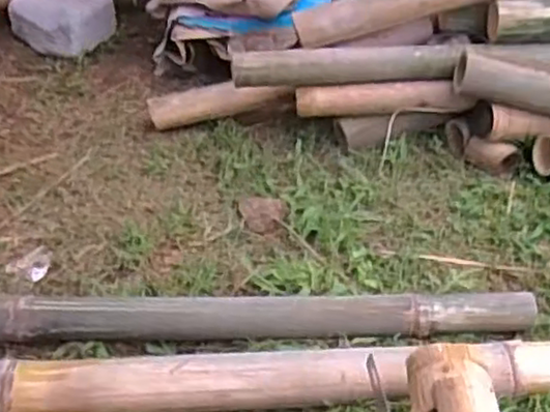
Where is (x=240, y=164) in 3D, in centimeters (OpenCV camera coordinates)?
(-6.1, -7.6, 130.7)

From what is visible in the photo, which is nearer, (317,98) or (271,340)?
(271,340)

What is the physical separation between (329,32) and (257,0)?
24.1cm

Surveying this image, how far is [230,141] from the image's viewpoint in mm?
1363

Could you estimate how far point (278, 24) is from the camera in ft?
4.804

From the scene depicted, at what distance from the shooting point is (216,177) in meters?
1.289

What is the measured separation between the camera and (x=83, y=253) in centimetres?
115.8

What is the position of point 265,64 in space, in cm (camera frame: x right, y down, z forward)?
(-1.4, -24.9, 127.6)

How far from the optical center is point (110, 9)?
1.701 m

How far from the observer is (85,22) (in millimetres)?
1626

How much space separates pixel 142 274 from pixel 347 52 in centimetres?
54.0

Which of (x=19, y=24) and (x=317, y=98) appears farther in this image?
(x=19, y=24)

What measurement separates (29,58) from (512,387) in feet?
4.207

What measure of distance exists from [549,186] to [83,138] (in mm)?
881

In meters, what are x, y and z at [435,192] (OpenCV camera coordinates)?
(0.288, -0.025, 1.241)

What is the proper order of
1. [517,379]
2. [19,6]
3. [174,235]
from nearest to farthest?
[517,379]
[174,235]
[19,6]

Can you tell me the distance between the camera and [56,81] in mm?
1578

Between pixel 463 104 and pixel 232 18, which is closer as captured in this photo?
pixel 463 104

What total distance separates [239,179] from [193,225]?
0.135 meters

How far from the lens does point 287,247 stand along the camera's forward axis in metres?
1.132

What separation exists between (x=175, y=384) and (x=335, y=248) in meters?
0.364

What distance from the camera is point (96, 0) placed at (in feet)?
5.428

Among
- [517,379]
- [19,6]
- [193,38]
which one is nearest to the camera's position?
[517,379]
